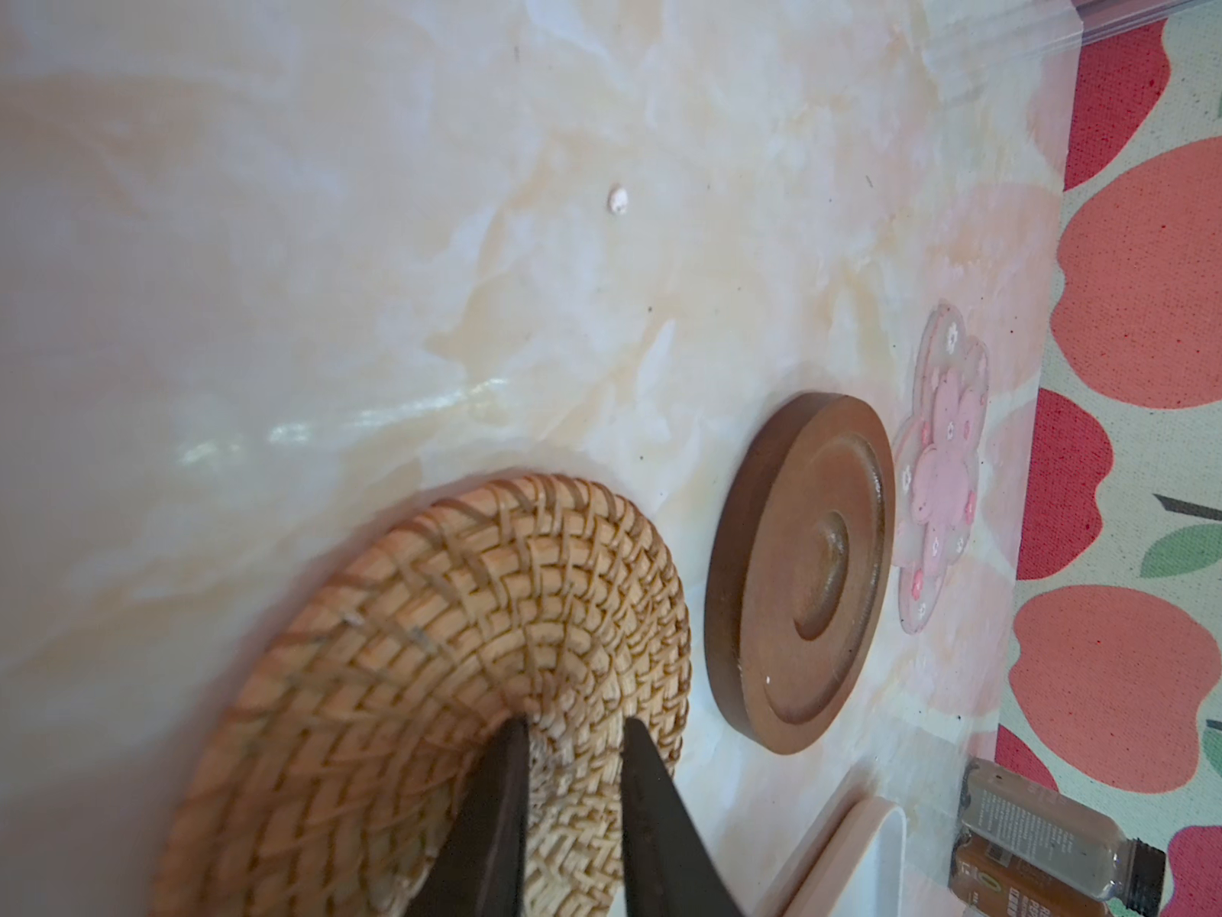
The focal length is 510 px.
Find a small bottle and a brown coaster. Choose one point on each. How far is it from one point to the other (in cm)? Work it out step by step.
Small bottle: pixel (1024, 816), depth ≈ 38.1 cm
Brown coaster: pixel (800, 552), depth ≈ 16.1 cm
Gap in the image plane ≈ 34.7 cm
Depth gap = 38.1 − 16.1 = 22.0 cm
Distance = √(gap in the image plane² + depth gap²) = √(34.7² + 22.0²) = 41.1 cm
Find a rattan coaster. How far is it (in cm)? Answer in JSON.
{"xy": [510, 606], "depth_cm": 9.0}
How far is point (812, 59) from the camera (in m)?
0.145
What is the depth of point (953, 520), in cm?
28.8
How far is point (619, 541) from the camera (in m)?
0.108
